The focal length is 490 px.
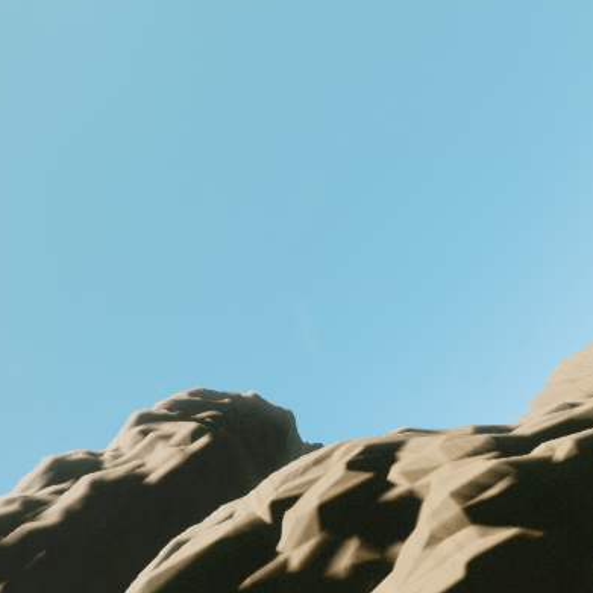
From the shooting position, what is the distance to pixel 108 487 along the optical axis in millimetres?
30912

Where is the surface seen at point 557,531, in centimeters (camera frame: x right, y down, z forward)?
(545, 494, 908)

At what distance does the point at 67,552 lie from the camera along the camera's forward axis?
26917 millimetres

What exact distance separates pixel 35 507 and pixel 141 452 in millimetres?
7075

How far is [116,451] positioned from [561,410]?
3376 centimetres

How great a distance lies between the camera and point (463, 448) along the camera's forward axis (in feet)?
40.4

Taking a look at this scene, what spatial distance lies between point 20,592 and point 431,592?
24.9 meters

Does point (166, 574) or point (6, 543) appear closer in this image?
point (166, 574)

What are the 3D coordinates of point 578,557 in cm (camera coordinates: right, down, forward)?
(563, 523, 857)

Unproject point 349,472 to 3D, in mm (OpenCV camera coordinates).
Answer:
(1574, 5184, 13482)

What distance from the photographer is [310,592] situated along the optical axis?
11179 millimetres

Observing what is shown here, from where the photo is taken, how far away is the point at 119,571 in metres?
26.2

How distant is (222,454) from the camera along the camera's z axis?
1317 inches

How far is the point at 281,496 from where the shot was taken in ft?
45.5

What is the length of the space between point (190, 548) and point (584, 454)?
10690 millimetres

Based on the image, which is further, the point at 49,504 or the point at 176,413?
the point at 176,413

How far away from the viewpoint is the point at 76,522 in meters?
28.7

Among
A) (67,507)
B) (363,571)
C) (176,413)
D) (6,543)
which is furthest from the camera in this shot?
(176,413)

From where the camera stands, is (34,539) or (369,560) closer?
(369,560)

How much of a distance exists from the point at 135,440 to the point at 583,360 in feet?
106

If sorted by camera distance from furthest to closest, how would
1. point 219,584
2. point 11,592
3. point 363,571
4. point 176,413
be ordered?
point 176,413
point 11,592
point 219,584
point 363,571

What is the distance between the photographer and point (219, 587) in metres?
11.9

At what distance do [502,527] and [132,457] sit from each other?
31433mm
